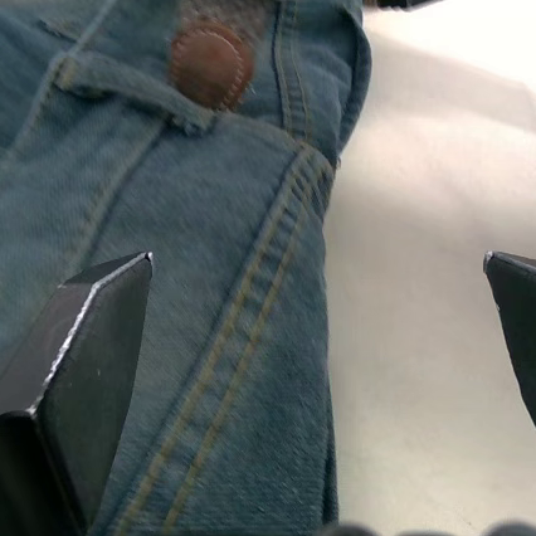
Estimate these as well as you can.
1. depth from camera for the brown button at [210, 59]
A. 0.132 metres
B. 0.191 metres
B
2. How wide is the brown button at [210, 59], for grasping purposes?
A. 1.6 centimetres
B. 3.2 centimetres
B
